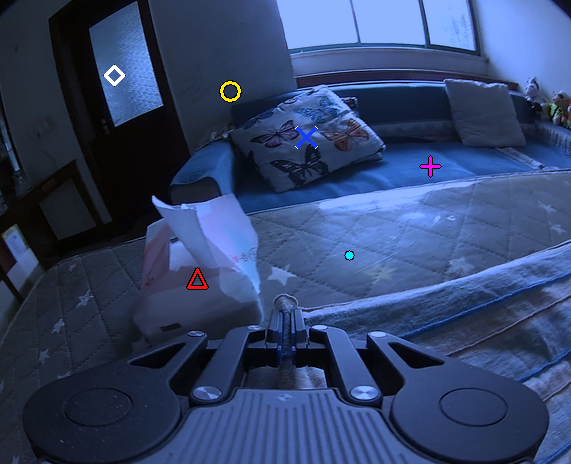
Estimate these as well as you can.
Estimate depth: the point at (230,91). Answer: 4.9 ft
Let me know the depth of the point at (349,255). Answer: 0.8 ft
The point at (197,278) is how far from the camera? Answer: 0.5 ft
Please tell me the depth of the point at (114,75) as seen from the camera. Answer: 5.1 ft
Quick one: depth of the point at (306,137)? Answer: 3.9 ft
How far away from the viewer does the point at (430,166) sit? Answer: 3.7 ft
